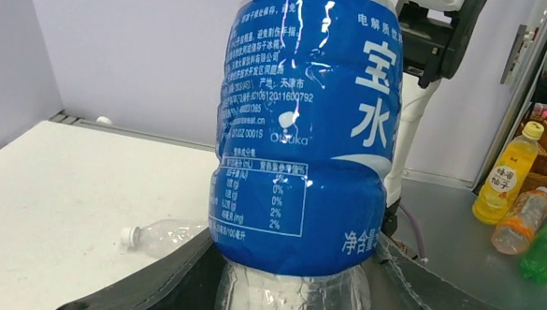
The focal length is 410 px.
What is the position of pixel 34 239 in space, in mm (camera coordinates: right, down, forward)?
(-399, 142, 701)

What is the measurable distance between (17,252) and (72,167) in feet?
0.765

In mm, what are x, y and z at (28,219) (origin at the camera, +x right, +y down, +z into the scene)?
(-428, 115, 739)

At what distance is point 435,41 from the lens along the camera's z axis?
0.473 meters

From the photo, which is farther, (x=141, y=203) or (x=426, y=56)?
(x=141, y=203)

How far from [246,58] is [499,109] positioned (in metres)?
0.843

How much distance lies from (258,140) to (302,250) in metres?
0.028

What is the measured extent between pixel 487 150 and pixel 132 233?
733 millimetres

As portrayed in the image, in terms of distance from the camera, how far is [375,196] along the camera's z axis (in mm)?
101

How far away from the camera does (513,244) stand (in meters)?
0.690

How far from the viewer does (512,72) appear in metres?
0.756

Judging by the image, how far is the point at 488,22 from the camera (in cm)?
72.9

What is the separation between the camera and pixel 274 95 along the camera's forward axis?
9.5 centimetres

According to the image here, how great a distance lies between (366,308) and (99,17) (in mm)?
969

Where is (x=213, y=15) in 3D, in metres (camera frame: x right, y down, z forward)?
(-0.118, -0.279, 0.851)

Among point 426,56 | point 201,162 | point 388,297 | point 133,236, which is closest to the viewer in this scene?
point 388,297

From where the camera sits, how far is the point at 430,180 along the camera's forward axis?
89.0cm

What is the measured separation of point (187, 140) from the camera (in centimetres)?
100.1

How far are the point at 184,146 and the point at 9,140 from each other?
1.226ft

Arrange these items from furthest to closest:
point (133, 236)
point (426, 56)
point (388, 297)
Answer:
point (133, 236) → point (426, 56) → point (388, 297)

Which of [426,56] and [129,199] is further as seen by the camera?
[129,199]

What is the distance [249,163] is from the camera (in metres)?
0.098

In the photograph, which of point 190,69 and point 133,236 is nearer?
point 133,236
